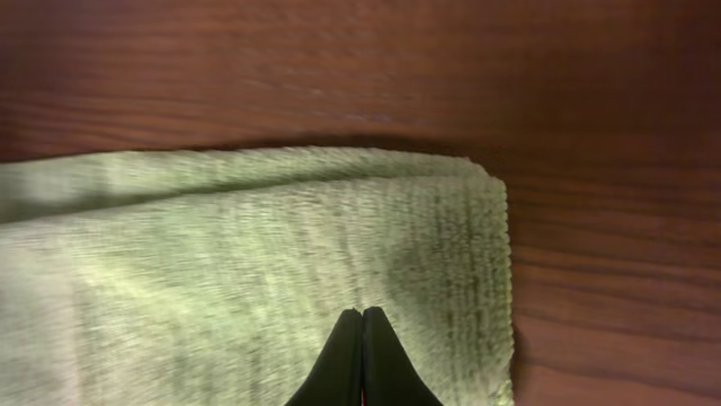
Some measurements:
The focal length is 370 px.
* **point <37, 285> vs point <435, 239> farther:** point <37, 285>
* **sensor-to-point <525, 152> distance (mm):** 126
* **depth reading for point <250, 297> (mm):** 138
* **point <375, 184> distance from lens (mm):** 120
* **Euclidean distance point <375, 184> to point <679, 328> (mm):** 110
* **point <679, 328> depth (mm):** 118
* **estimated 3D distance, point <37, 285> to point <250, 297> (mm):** 109
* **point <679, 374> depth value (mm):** 119
